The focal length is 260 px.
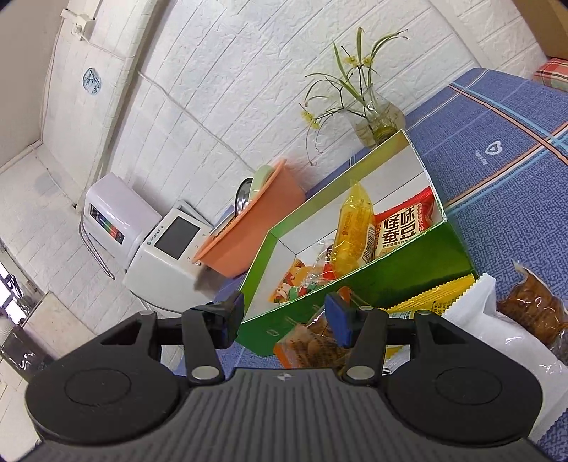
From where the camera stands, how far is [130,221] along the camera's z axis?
779 mm

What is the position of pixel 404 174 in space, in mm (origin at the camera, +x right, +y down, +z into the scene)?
(163, -77, 330)

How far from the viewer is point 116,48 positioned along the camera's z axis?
1.878 feet

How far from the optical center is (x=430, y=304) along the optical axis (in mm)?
161

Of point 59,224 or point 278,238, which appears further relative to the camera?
point 59,224

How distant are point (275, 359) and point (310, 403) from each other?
0.918 ft

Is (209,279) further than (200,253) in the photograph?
Yes

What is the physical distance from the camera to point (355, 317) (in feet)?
0.311

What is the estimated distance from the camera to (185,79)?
61.6 cm

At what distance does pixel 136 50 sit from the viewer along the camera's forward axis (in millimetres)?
536

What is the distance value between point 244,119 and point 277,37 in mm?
244

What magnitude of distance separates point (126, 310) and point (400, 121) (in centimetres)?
122.6

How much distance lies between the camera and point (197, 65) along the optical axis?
58.4 cm

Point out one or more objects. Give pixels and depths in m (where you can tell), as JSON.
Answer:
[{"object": "white appliance", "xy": [156, 241], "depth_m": 0.783}, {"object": "orange basin", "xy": [256, 227], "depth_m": 0.537}, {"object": "peanut packet", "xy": [305, 346]}, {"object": "vase", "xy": [376, 120], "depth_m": 0.461}]

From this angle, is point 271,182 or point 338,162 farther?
point 338,162

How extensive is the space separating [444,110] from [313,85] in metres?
0.284

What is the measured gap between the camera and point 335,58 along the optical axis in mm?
501

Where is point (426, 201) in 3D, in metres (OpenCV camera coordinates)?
(0.140, -0.029, 0.237)
